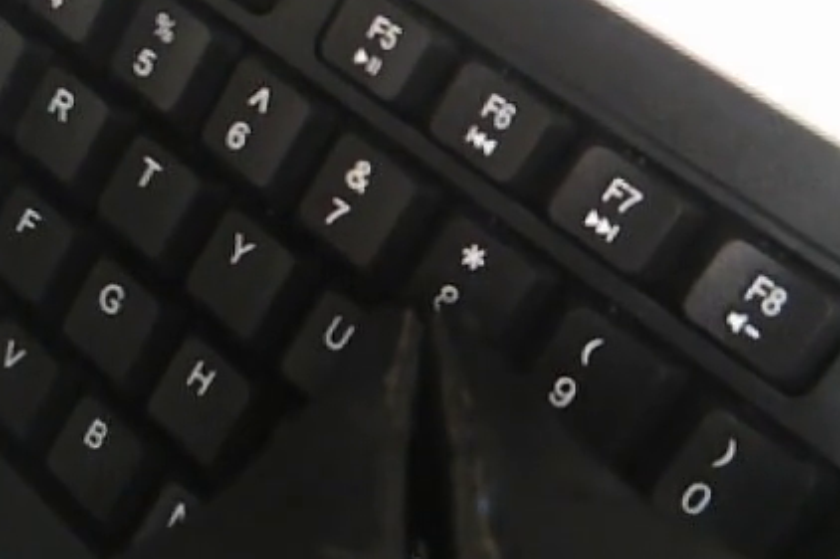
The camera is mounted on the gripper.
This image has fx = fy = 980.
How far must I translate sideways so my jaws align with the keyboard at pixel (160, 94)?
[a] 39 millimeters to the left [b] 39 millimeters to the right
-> [a]
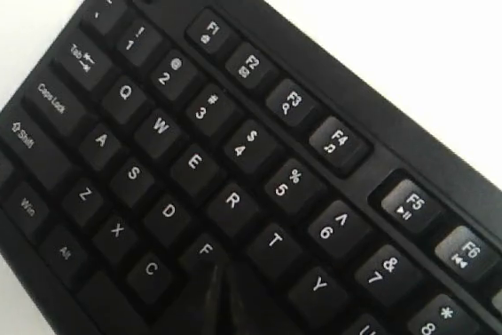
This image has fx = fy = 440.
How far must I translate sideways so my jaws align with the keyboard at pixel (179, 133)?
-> 14 millimeters to the left
